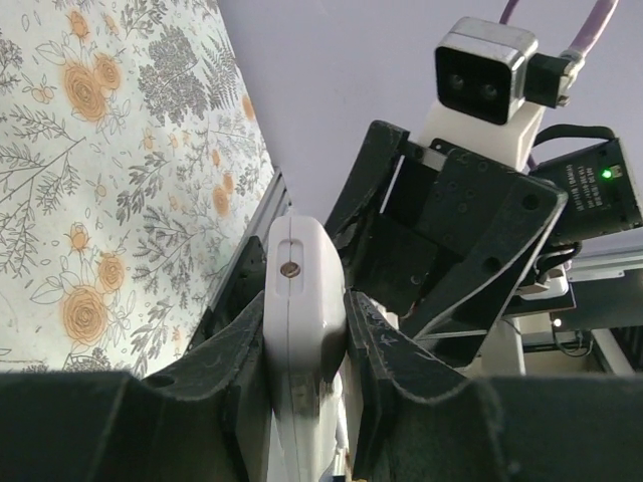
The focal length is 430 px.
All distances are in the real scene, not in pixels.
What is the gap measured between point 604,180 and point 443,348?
0.457 ft

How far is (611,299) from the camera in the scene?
926 mm

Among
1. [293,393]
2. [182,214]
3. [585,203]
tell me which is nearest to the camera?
[293,393]

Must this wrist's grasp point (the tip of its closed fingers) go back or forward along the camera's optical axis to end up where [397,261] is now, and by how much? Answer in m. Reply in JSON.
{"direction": "forward", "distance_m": 0.097}

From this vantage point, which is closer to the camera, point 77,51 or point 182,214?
point 77,51

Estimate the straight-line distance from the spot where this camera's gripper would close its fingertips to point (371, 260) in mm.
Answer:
111

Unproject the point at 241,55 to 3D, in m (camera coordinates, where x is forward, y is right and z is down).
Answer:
(0.685, -0.127, -0.294)

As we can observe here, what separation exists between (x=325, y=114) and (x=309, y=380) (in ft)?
2.190

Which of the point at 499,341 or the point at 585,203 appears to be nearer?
the point at 585,203

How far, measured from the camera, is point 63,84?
12.40 inches

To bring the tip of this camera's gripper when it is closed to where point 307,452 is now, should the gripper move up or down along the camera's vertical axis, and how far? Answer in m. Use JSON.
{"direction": "down", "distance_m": 0.042}

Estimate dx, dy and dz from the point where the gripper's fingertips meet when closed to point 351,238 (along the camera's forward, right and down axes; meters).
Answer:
(0.081, 0.018, -0.022)

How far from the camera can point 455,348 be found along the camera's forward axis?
224 millimetres

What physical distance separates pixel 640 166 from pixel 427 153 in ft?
2.198

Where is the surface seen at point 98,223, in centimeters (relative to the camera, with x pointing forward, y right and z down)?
(32.8, -17.0, -1.3)

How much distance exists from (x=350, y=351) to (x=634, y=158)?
796mm

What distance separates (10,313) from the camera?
0.809 feet

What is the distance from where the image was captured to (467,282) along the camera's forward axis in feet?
0.628

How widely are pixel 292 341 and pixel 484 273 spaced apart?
122mm

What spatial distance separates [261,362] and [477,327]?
0.153m

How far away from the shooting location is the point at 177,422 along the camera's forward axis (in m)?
0.045

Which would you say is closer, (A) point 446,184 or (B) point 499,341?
(A) point 446,184

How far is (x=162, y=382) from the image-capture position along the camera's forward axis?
0.237ft

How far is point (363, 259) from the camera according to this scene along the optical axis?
252mm

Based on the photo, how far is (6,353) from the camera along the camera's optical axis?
0.240 meters

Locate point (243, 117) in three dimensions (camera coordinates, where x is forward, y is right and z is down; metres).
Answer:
(0.656, -0.118, -0.186)

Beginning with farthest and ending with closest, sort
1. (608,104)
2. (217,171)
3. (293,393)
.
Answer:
(608,104)
(217,171)
(293,393)
